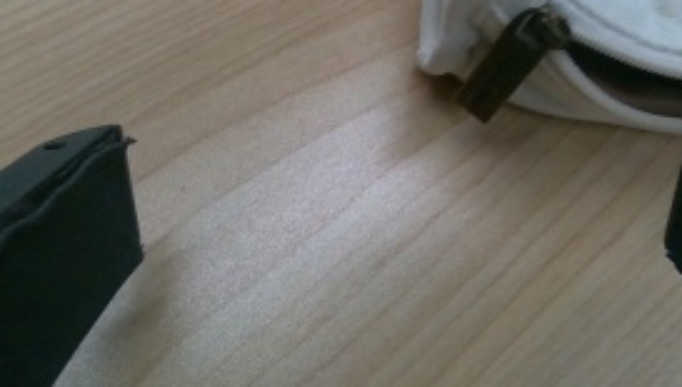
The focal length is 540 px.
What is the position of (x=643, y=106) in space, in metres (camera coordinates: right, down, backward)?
(0.065, -0.019, -0.111)

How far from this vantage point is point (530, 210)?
0.126 metres

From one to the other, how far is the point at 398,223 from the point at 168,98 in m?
0.061

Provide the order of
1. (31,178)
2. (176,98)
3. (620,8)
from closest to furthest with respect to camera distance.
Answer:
(31,178), (620,8), (176,98)

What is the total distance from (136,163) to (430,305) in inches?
2.79

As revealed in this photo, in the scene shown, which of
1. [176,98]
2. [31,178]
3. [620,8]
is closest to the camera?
[31,178]

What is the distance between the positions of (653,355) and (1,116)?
0.497ft

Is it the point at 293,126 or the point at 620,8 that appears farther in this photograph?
the point at 293,126

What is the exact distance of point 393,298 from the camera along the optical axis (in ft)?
0.377

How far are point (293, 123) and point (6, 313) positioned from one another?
76 mm

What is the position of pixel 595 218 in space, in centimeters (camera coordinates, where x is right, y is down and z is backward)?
(6.1, 0.6, -12.7)

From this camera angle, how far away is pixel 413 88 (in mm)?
136

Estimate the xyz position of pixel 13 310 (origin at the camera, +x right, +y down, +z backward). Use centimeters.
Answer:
(-3.7, 1.3, -6.5)

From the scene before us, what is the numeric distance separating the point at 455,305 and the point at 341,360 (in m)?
0.027

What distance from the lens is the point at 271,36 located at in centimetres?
13.7

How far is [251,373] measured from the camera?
10.7 cm

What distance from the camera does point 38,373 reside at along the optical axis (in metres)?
0.070

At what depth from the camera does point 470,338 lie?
0.113 m

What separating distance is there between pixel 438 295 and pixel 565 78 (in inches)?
2.06

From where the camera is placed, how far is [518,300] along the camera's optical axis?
117mm

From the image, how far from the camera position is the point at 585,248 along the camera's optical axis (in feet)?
0.405

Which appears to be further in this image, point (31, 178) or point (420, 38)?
point (420, 38)
